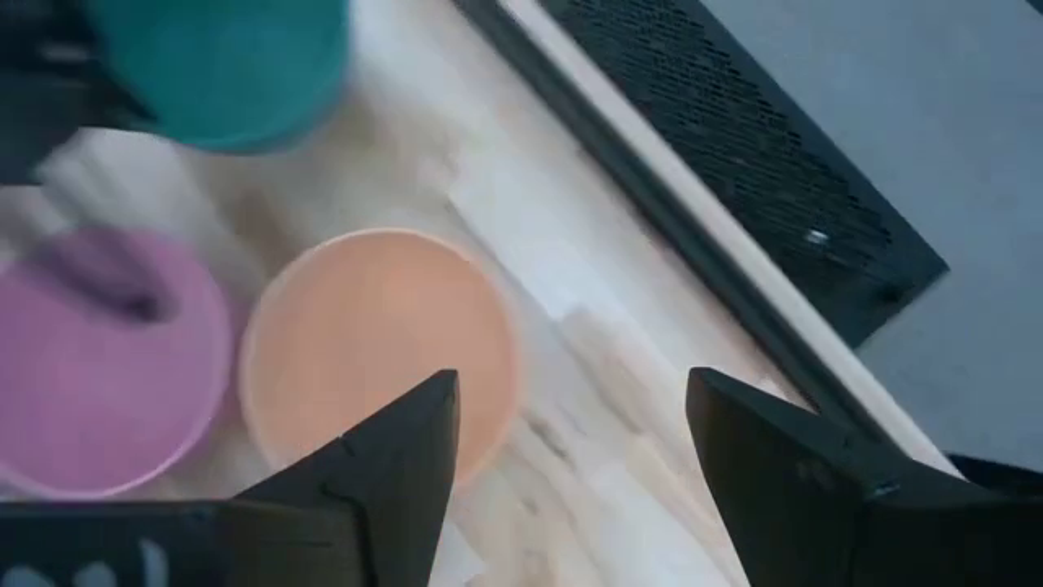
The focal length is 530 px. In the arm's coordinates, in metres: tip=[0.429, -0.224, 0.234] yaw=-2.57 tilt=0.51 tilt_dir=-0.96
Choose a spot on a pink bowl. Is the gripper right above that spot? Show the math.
Pink bowl: pixel (114, 382)
Going straight down, the gripper lands at: (547, 379)
Error right in the image ≈ -0.284 m
Error up in the image ≈ -0.003 m
Image right, in the arm's axes = (cos(yaw), sin(yaw)) = (cos(-2.57), sin(-2.57)) = (-0.841, -0.541)
Image up, in the arm's axes = (-sin(yaw), cos(yaw)) = (0.541, -0.841)
Move = error right × image right + error up × image up = -0.284 × (-0.841, -0.541) + (-0.003) × (0.541, -0.841) = (0.237, 0.156) m
Target = tip + move = (0.429, -0.224) + (0.237, 0.156) = (0.666, -0.068) m
Length of the move = √(0.237² + 0.156²) = 0.284 m
Lined up (within 0.02 m)? 0.284 ≥ 0.02, so no
